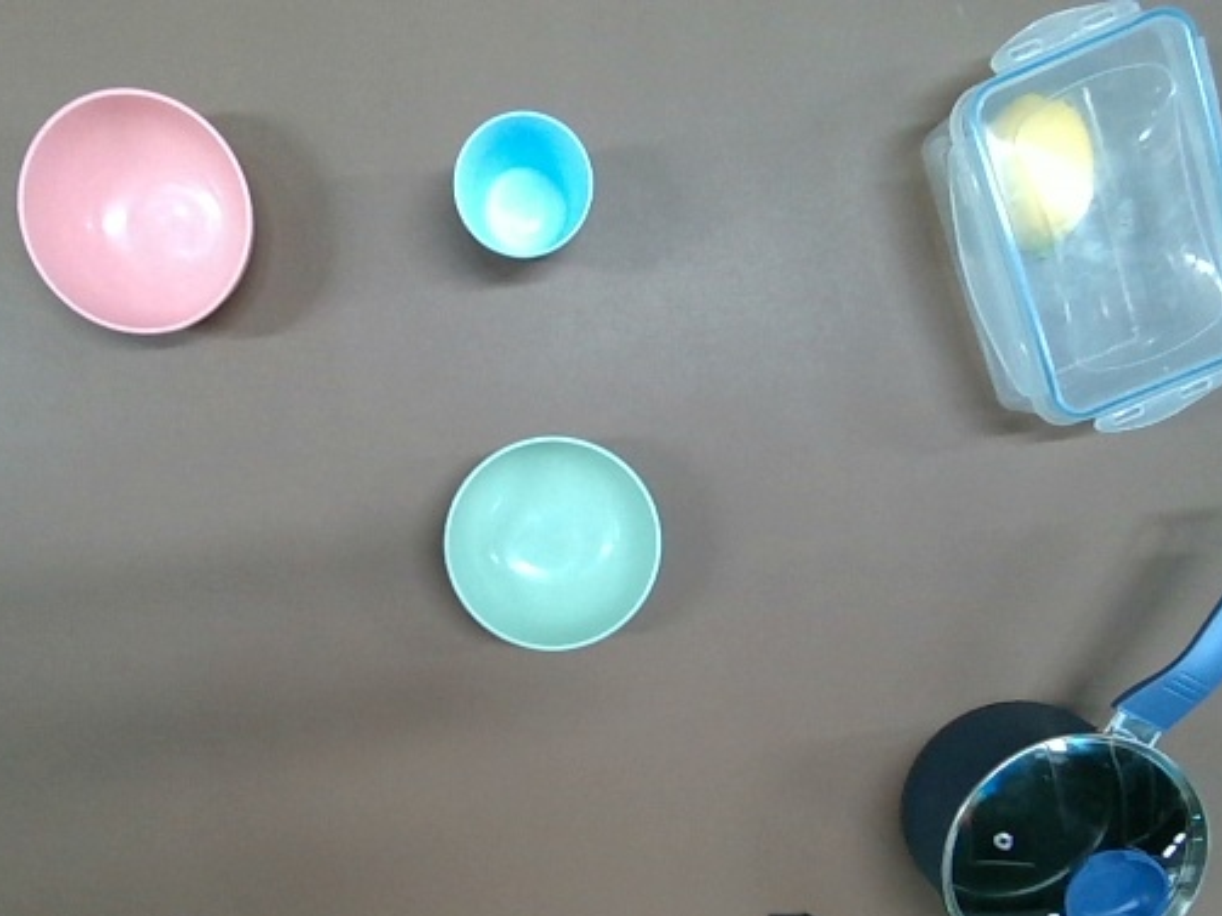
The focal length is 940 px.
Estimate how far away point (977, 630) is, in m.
0.651
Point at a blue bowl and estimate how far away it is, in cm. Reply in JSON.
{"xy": [525, 171], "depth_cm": 57.6}
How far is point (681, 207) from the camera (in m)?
0.592
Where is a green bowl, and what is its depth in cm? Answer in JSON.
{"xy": [552, 540], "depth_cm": 62.3}
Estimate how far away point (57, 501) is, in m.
0.626
